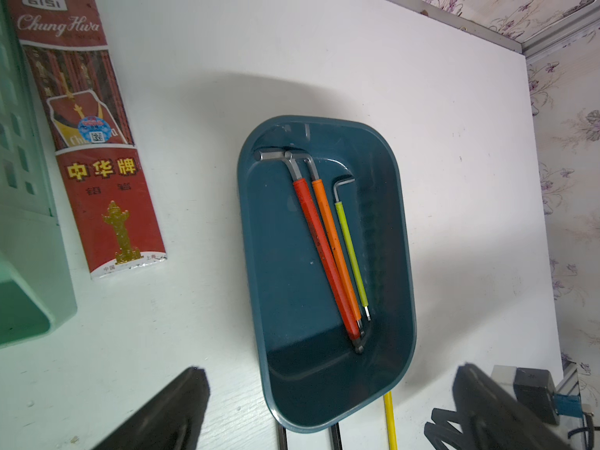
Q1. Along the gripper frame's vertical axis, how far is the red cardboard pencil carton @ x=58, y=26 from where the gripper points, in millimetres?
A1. Up by 125 millimetres.

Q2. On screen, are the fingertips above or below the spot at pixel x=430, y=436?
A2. Above.

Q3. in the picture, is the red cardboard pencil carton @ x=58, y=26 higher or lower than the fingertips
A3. Higher.

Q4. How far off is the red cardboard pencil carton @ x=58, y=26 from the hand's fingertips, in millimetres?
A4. 281 millimetres.

